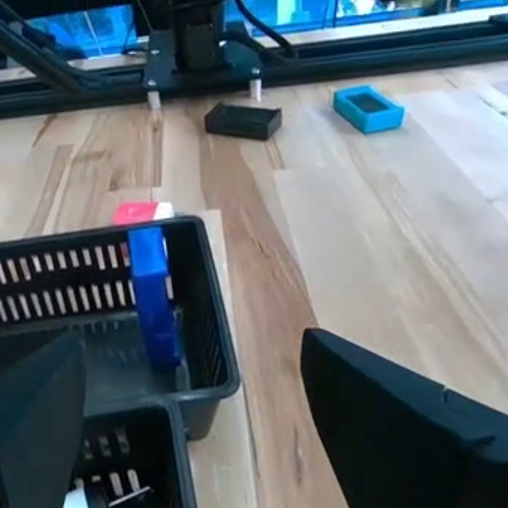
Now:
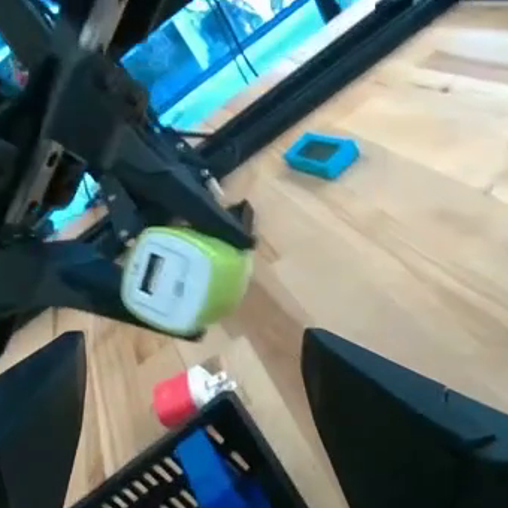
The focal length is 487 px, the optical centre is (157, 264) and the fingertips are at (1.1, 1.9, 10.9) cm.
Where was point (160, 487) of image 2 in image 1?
[90, 268]
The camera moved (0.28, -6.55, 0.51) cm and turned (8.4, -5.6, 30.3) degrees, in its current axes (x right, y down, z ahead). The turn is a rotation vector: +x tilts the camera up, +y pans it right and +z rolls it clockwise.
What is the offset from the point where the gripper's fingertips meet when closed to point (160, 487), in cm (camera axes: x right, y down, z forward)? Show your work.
Match in image 1: (90, 268)
Lens distortion: small
With the camera's turn undone = (90, 268) rotated by (-8.4, 5.6, -30.3) degrees = (165, 358)
Disparity in y = 358 − 487 = -129 px
Pixels from centre = 358 − 264 = 94 px
Depth = (focal length × move down − pixels from centre × move ahead) ÷ disparity = (487 × (-6.55) − 94 × 0.51) ÷ (-129) = (-3189.85 − 47.94) ÷ (-129) = -3237.79 ÷ (-129) = 25.1 cm
Right of the camera = (x − centre x) × depth ÷ focal length = (160 − 157) × 25.1 ÷ 487 = 0.2 cm
Down from the camera = (y − centre y) × depth ÷ focal length = (487 − 264) × 25.1 ÷ 487 = 11.5 cm
From the fingertips = (right, down, depth) − fingertips = (0.2, 11.5, 25.1) − (1.1, 1.9, 10.9) = (-0.9, 9.6, 14.2) cm
Would closing now pinch that exact spot? no
